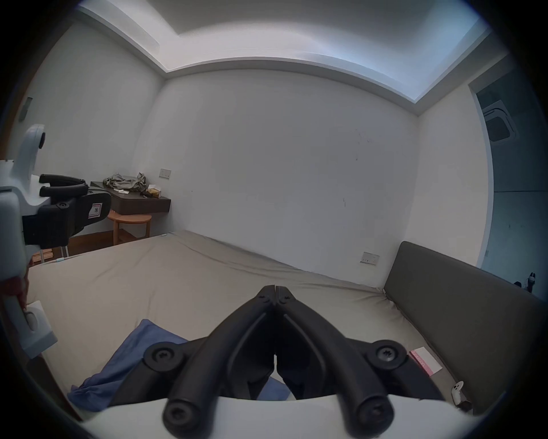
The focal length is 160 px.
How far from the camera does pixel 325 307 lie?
2.716ft

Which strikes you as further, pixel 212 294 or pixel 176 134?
pixel 176 134

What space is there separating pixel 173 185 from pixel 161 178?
0.212 meters

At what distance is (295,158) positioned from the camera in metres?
1.292

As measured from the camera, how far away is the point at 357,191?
4.066ft

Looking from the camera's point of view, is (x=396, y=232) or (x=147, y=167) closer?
(x=396, y=232)

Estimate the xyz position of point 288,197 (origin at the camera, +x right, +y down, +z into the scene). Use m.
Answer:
(0.124, -0.188, 1.322)

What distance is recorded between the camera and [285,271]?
1.205 meters

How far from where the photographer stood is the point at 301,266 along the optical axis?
134.8 centimetres

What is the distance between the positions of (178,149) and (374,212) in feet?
6.589

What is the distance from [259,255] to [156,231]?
1.247 metres

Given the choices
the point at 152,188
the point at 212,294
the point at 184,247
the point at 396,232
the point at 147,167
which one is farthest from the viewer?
the point at 147,167

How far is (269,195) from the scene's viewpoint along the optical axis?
134.2 cm

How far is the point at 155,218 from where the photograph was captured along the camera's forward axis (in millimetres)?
1546

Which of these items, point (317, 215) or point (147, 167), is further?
point (147, 167)

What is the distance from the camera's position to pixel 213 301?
2.115ft

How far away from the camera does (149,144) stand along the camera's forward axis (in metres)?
1.498

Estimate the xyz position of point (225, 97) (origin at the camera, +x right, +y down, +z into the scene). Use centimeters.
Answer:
(-49.9, -127.3, 133.0)

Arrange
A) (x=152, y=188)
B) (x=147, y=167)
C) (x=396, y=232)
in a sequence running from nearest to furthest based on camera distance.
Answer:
(x=396, y=232), (x=152, y=188), (x=147, y=167)

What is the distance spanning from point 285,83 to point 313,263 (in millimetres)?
1736

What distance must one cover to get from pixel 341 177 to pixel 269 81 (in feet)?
3.980

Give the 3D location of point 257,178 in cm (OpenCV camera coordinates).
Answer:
(-13.8, -34.9, 134.7)

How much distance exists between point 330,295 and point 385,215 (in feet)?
2.782
